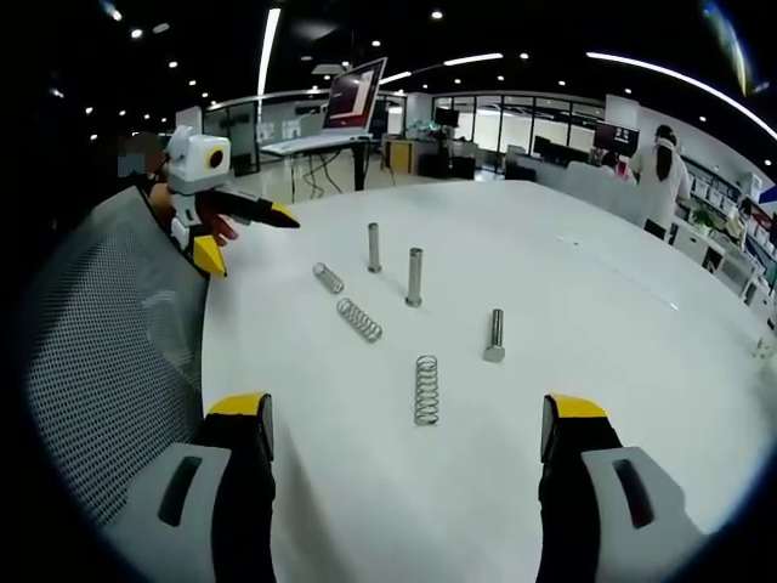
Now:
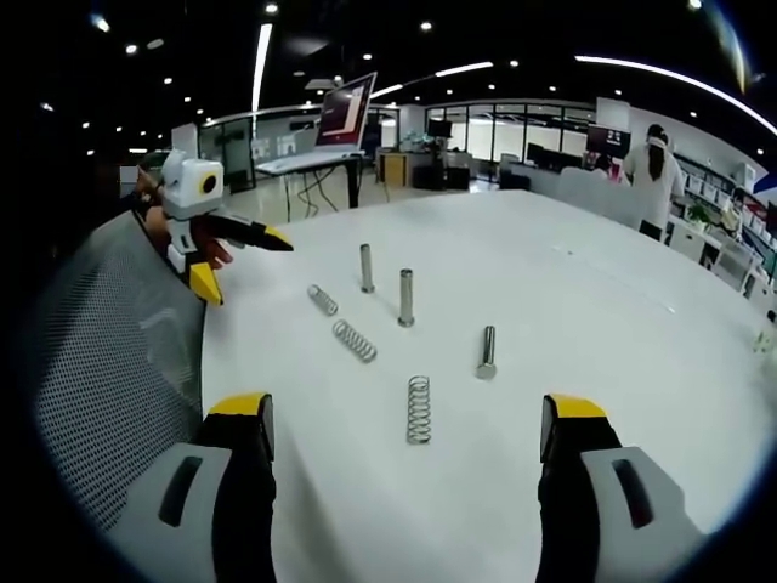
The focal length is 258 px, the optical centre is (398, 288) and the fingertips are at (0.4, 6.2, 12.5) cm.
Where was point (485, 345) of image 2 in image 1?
[493, 328]
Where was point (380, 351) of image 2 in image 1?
[385, 331]
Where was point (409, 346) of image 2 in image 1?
[417, 327]
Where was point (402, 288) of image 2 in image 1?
[411, 267]
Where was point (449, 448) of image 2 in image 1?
[456, 431]
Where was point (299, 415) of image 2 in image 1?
[300, 399]
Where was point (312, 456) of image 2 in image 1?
[309, 446]
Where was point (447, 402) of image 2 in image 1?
[455, 383]
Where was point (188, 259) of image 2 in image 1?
[192, 232]
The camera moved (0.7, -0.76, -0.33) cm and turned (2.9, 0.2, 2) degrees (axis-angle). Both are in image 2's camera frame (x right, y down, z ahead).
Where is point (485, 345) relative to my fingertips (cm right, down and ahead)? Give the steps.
Same point in image 1: (493, 328)
Lens distortion: small
With the camera's turn undone = (493, 328) rotated by (-2.9, -0.2, -2) degrees = (494, 338)
Parallax in x = 494 - 485 = 9 px, too small to triangulate
Depth ≈ 22.3 cm
Right of the camera ≈ 8.0 cm
Down from the camera ≈ 5.2 cm
Offset = (right, down, depth) - fingertips = (8.0, 5.2, 22.3) - (0.4, 6.2, 12.5) = (7.6, -1.0, 9.8) cm
Would the fingertips close on that exact spot? no
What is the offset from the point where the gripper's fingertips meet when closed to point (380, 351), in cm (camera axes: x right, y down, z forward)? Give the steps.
Same point in image 1: (385, 331)
Lens distortion: small
With the camera's turn undone = (385, 331) rotated by (-2.9, -0.2, -2) degrees = (386, 345)
Parallax in x = 386 - 380 = 6 px, too small to triangulate
Depth ≈ 22.9 cm
Right of the camera = (x - centre x) × depth / focal length = (380 - 398) × 22.9 / 258 = -1.6 cm
Down from the camera = (y - centre y) × depth / focal length = (351 - 288) × 22.9 / 258 = 5.6 cm
Offset = (right, down, depth) - fingertips = (-1.6, 5.6, 22.9) - (0.4, 6.2, 12.5) = (-2.0, -0.6, 10.4) cm
Would the fingertips close on that exact spot? no
